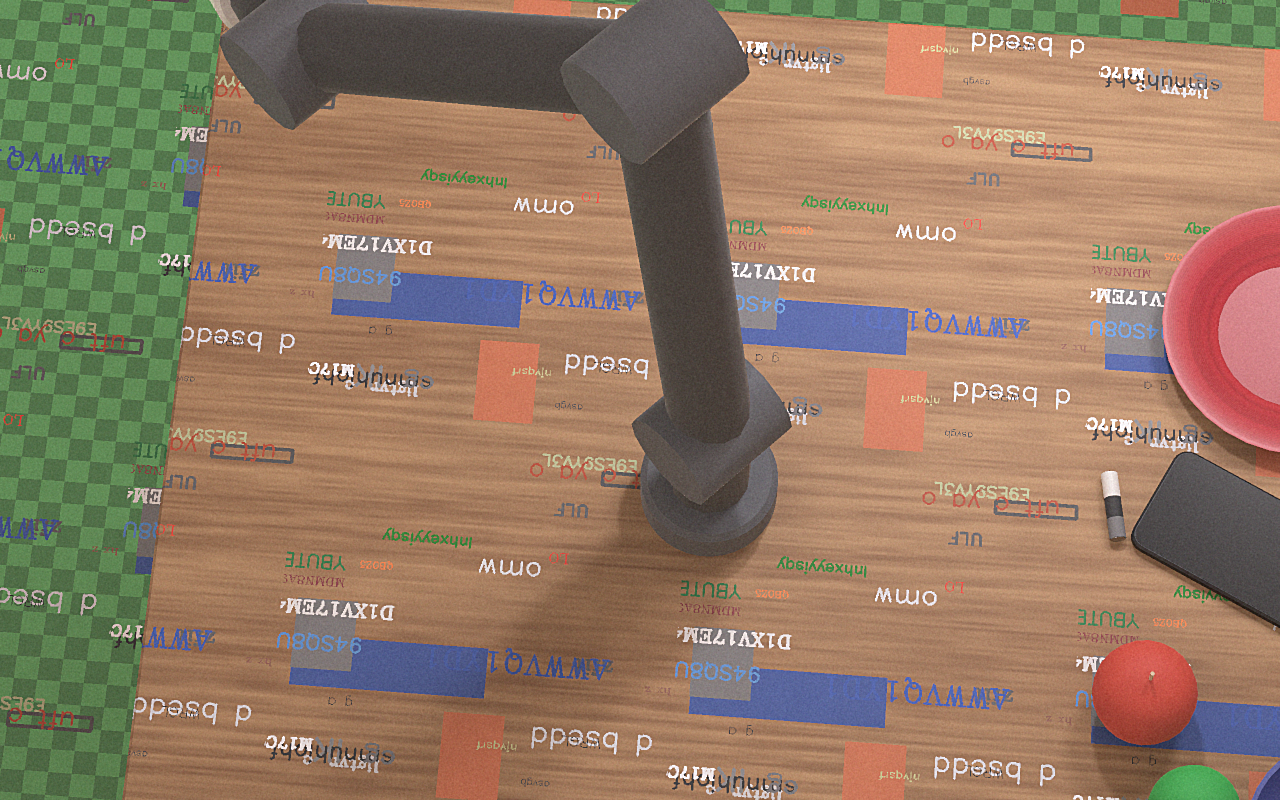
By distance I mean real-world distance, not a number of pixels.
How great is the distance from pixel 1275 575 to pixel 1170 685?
12.5 centimetres

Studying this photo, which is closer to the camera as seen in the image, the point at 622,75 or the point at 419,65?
the point at 622,75

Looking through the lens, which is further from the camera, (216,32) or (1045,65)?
(216,32)

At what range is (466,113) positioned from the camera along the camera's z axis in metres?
2.564

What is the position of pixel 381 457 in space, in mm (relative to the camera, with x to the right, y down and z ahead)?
(-163, 36, 2478)

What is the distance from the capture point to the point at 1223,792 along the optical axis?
2345 millimetres

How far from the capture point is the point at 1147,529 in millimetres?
2451

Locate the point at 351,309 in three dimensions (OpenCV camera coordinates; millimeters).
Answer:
(-185, -58, 2514)

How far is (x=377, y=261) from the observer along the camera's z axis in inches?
99.46

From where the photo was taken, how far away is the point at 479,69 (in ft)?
6.726

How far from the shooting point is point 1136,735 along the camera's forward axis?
237.2 cm

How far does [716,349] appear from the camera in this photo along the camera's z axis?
222.0cm

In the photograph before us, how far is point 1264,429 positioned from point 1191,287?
4.14 inches

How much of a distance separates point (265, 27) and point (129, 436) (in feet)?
3.704

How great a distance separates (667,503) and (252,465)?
267mm

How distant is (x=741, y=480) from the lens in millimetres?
2399

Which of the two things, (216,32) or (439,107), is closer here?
(439,107)
